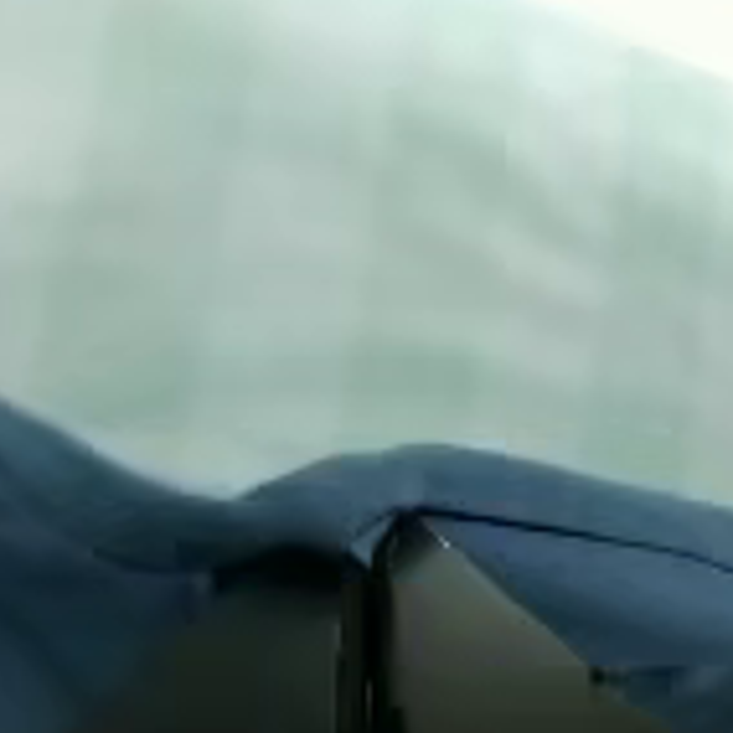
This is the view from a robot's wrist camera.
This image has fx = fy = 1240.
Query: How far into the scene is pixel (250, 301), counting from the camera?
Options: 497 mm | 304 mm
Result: 304 mm
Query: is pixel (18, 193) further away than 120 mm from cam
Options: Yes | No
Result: Yes
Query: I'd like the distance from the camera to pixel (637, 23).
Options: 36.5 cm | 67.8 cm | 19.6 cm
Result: 36.5 cm
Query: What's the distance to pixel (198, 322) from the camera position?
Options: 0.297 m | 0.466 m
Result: 0.297 m
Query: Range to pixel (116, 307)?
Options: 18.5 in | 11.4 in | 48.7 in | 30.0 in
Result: 11.4 in
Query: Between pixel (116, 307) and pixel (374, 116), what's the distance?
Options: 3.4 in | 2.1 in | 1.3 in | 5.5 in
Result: 3.4 in
